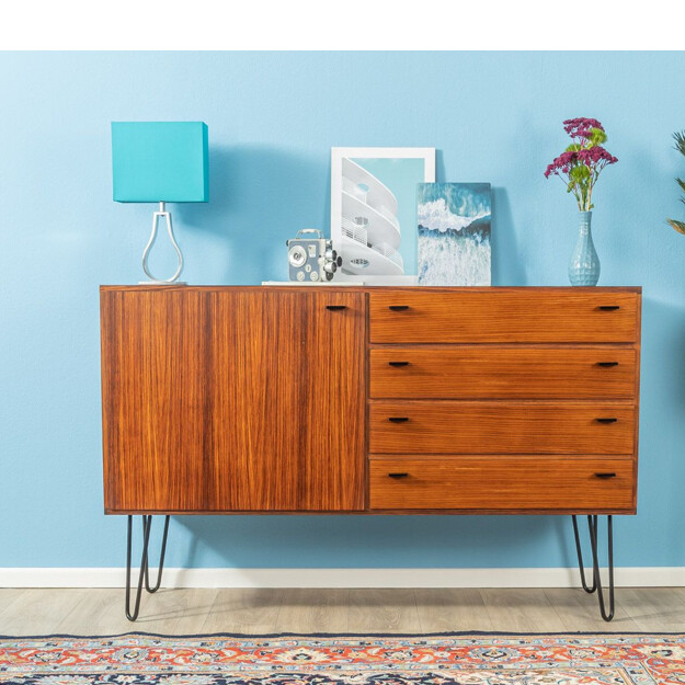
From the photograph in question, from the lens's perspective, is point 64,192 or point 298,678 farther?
point 64,192

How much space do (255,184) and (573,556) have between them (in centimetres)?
173

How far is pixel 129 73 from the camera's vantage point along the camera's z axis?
3208 mm

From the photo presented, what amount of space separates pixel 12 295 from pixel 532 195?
6.06 feet

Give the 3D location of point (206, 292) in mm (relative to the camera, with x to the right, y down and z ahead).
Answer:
(-412, -152, 2810)

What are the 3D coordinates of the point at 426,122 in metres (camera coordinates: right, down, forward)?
(0.29, -0.76, 3.20)

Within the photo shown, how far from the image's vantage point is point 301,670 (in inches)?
97.5

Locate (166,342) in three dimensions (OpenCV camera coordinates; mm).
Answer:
(-538, 1, 2822)

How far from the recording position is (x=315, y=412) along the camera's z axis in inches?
111

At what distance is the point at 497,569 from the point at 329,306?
3.82ft

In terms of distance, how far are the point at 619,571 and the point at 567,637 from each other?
61 centimetres

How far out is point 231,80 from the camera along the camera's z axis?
3208 mm

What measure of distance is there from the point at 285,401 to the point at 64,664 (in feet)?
3.18

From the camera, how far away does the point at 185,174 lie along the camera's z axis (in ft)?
9.76

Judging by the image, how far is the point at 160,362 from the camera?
9.27ft

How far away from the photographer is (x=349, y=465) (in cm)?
282

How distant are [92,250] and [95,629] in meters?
1.28

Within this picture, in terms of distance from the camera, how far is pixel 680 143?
3027 mm

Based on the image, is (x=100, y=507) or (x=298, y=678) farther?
(x=100, y=507)

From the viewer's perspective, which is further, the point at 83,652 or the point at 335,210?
the point at 335,210

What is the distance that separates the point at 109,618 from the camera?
116 inches
